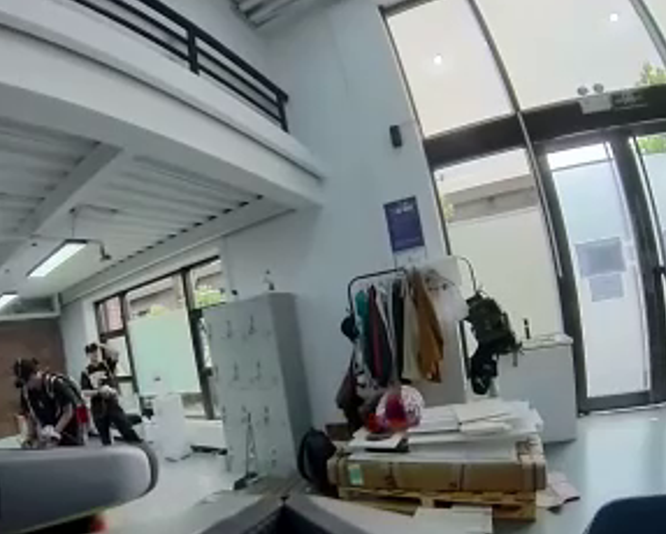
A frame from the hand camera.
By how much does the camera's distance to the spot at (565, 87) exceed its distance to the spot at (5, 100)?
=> approximately 1.82 metres
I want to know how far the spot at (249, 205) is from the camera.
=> approximately 3.77 metres
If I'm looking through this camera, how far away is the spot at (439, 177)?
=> approximately 3.42 metres
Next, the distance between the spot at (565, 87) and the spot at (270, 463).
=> approximately 4.55 metres
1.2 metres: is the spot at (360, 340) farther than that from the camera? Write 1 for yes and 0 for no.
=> 1
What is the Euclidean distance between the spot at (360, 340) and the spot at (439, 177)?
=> approximately 1.77 metres
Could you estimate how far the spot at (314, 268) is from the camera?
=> approximately 3.51 metres
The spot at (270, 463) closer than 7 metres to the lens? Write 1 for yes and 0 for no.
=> 1
